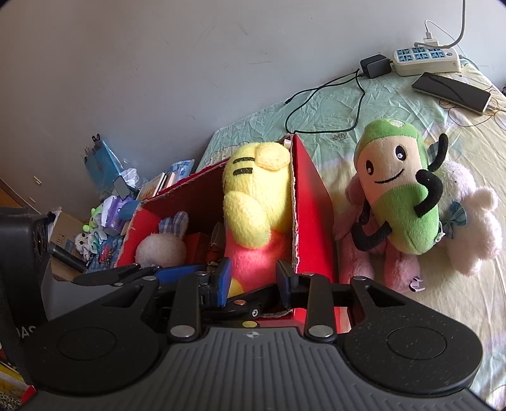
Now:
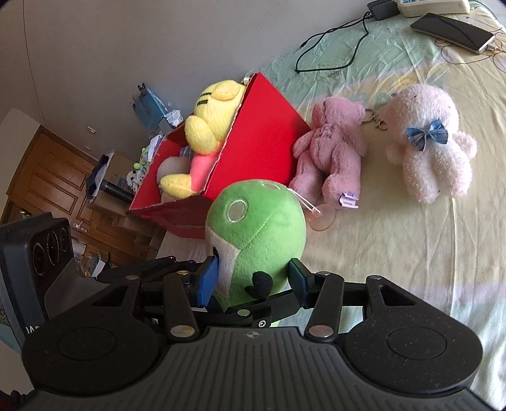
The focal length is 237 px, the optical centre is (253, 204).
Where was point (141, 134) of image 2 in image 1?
[91, 192]
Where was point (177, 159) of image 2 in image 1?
[163, 237]
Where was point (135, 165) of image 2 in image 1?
[84, 227]
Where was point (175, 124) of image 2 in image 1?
[132, 184]
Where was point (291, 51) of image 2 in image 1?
[272, 108]
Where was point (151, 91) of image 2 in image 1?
[106, 143]
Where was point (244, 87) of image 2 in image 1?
[289, 153]
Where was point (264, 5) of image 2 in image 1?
[250, 55]
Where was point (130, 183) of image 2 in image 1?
[79, 247]
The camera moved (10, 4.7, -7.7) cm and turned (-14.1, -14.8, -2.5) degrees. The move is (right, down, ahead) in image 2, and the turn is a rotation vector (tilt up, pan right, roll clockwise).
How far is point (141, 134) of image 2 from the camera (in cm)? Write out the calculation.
In image 1: (91, 192)
Lens distortion: too large to triangulate
Estimated depth ≈ 135.6 cm
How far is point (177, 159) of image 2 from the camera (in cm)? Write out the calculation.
In image 1: (163, 237)
Lens distortion: too large to triangulate
Estimated depth ≈ 42.2 cm
